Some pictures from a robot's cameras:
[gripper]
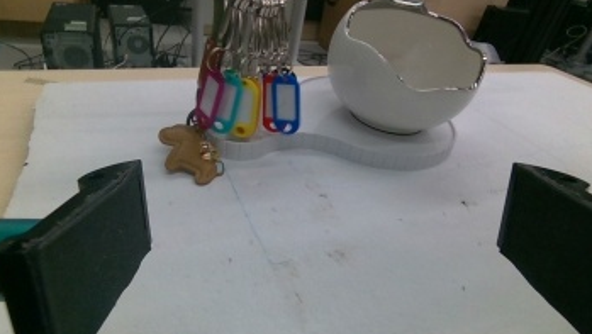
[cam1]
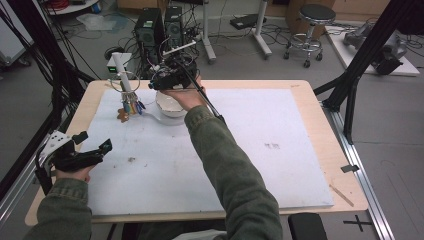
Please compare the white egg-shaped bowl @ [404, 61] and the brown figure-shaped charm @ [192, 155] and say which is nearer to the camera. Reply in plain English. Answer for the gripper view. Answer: The brown figure-shaped charm, I think.
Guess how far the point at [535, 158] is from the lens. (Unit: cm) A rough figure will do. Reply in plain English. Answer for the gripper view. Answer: About 37 cm.
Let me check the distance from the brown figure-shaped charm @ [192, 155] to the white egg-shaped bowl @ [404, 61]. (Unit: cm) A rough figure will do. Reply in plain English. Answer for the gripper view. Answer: Estimated: 24 cm.
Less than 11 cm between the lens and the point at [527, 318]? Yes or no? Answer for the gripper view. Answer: no
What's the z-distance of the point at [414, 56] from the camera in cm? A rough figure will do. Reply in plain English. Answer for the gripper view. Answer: The point at [414, 56] sits about 38 cm away.
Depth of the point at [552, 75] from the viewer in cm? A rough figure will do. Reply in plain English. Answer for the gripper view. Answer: It's 64 cm away.
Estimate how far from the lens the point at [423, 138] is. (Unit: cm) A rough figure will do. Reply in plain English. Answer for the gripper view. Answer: It's 34 cm away.
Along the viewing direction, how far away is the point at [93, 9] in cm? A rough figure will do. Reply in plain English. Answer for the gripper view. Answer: It's 150 cm away.
